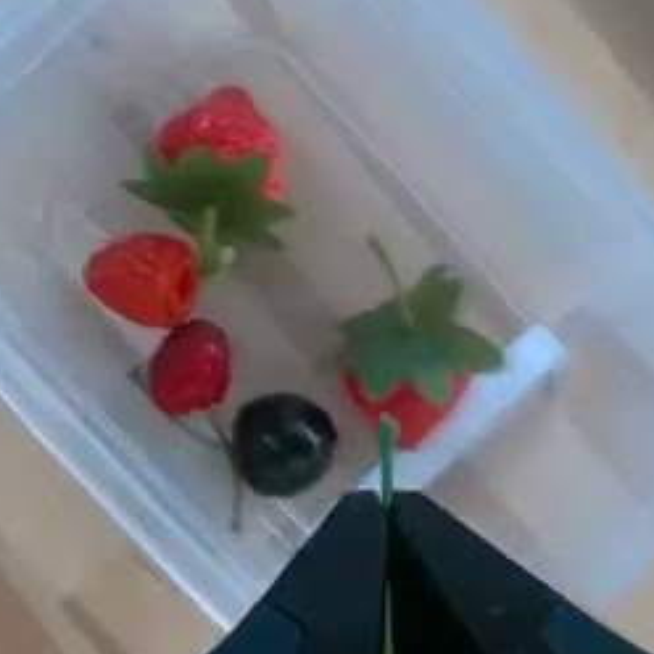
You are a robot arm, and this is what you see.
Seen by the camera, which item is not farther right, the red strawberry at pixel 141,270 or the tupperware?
The red strawberry
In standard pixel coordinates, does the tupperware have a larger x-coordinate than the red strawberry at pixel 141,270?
Yes
